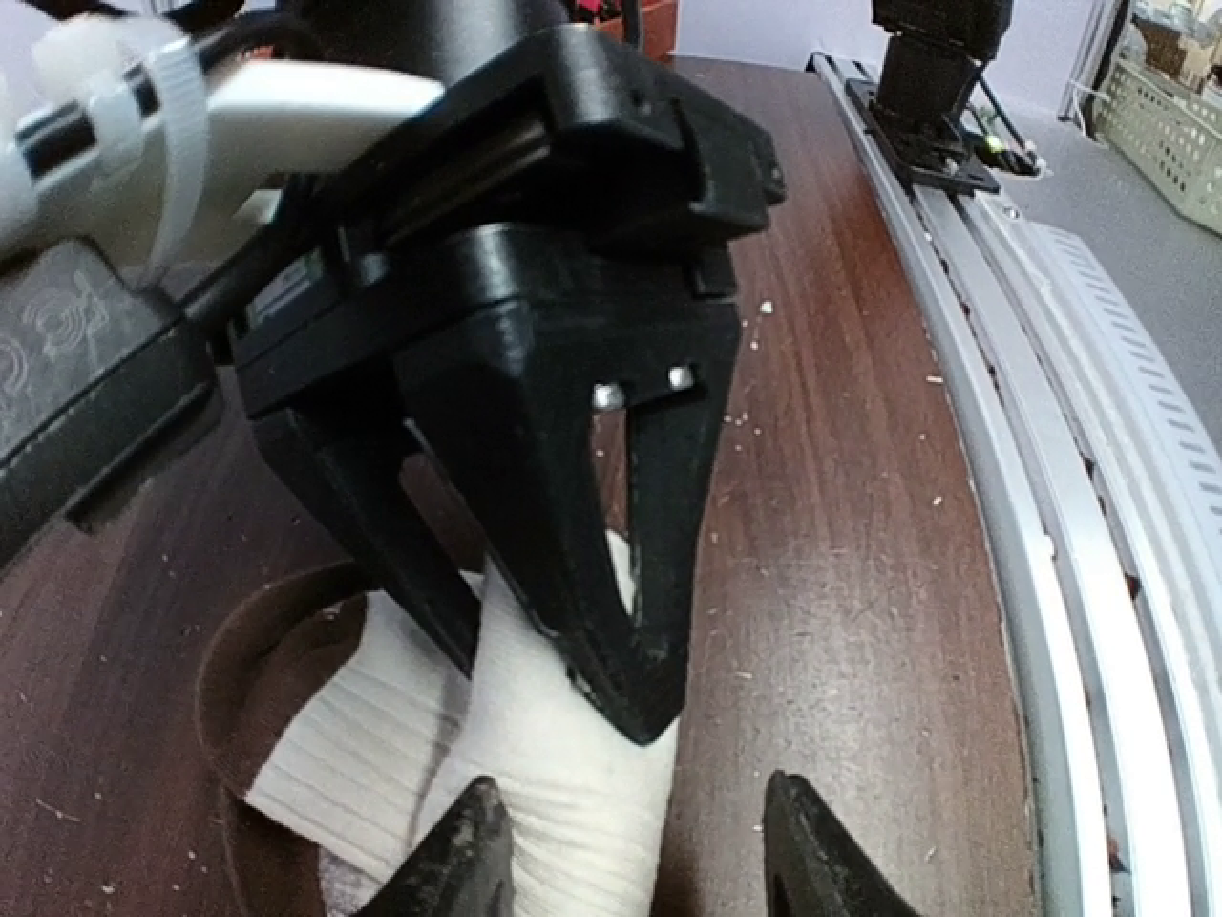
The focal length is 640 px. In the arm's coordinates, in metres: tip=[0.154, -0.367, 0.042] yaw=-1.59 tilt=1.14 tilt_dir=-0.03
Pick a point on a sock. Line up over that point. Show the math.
Sock: pixel (535, 784)
Going straight down, the gripper lands at: (634, 808)
Offset right in the image ≈ -0.016 m
Offset up in the image ≈ 0.003 m
Image right, in the arm's axes = (cos(yaw), sin(yaw)) = (cos(-1.59), sin(-1.59)) = (-0.019, -1.000)
Image up, in the arm's axes = (-sin(yaw), cos(yaw)) = (1.000, -0.019)
Move = offset right × image right + offset up × image up = -0.016 × (-0.019, -1.000) + 0.003 × (1.000, -0.019) = (0.003, 0.016) m
Goal = tip + move = (0.154, -0.367) + (0.003, 0.016) = (0.157, -0.351) m
Distance to move = √(0.003² + 0.016²) = 0.016 m
Lined up before moving (within 0.02 m)? 0.016 < 0.02, so yes
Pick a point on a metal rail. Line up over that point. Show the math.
Metal rail: pixel (1070, 478)
Going straight down, the gripper lands at: (634, 808)
Offset right in the image ≈ 0.150 m
Offset up in the image ≈ 0.101 m
Image right, in the arm's axes = (cos(yaw), sin(yaw)) = (cos(-1.59), sin(-1.59)) = (-0.019, -1.000)
Image up, in the arm's axes = (-sin(yaw), cos(yaw)) = (1.000, -0.019)
Move = offset right × image right + offset up × image up = 0.150 × (-0.019, -1.000) + 0.101 × (1.000, -0.019) = (0.098, -0.152) m
Goal = tip + move = (0.154, -0.367) + (0.098, -0.152) = (0.252, -0.519) m
Distance to move = √(0.098² + (-0.152)²) = 0.181 m
Lined up before moving (within 0.02 m)? 0.181 ≥ 0.02, so no
